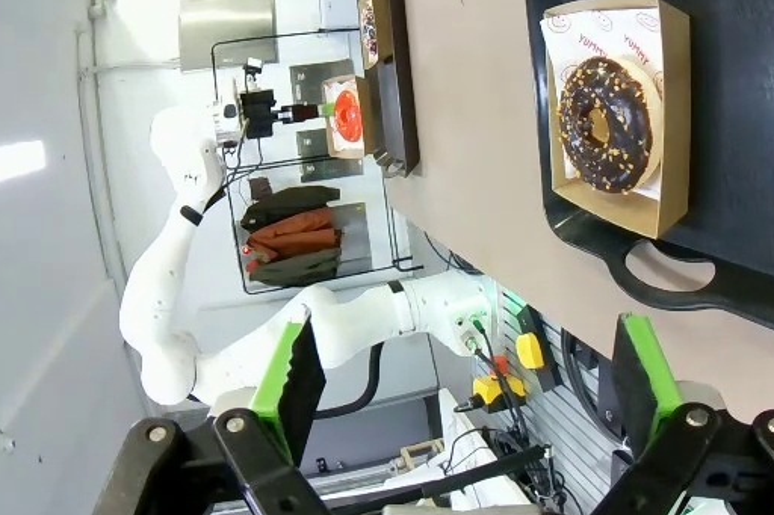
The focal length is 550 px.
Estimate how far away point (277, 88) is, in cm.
424.0
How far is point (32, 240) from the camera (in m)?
2.462
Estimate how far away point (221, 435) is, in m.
0.084
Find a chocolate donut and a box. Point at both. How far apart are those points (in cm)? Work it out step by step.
Chocolate donut: at (611, 117), depth ≈ 34.5 cm
Box: at (644, 215), depth ≈ 33.1 cm
Offset across the image ≈ 6.5 cm
Depth offset = 34.5 − 33.1 = 1.4 cm
Straight-line distance = √(offset across the image² + depth offset²) = √(6.5² + 1.4²) = 6.6 cm
